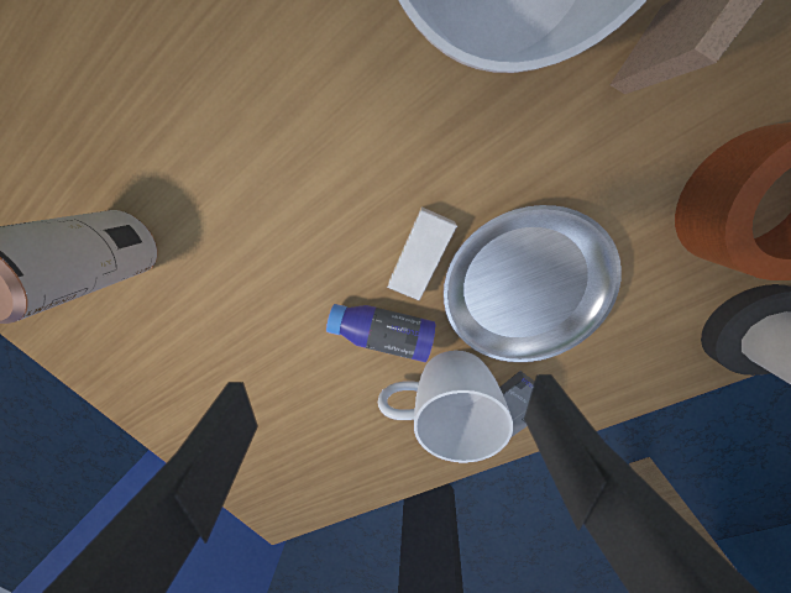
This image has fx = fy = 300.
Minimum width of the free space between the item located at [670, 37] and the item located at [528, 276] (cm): 9 cm
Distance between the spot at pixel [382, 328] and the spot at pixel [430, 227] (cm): 10 cm
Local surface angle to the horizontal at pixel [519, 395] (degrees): 0°
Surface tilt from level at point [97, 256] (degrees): 90°
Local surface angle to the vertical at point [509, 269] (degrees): 90°
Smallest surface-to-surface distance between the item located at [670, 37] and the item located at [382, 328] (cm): 23 cm
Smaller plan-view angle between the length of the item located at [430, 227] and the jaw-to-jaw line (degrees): 67°
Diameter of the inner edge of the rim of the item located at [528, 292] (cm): 15 cm
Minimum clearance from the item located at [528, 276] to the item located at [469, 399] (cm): 1 cm
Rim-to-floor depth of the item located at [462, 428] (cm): 7 cm
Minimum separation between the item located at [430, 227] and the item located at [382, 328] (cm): 2 cm
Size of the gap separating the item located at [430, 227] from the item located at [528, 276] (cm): 1 cm
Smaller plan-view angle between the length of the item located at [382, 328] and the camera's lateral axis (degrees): 13°
